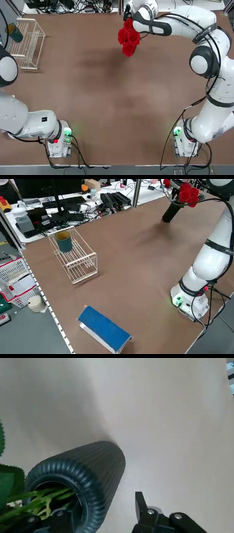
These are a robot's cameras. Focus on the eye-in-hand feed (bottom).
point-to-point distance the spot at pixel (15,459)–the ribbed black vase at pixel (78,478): 28 cm
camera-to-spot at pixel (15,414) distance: 32 cm
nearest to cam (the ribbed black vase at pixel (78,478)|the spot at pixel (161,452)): the ribbed black vase at pixel (78,478)
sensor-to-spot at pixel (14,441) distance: 33 cm
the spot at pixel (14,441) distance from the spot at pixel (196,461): 44 cm
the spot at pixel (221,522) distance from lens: 38 cm
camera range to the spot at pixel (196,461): 37 cm
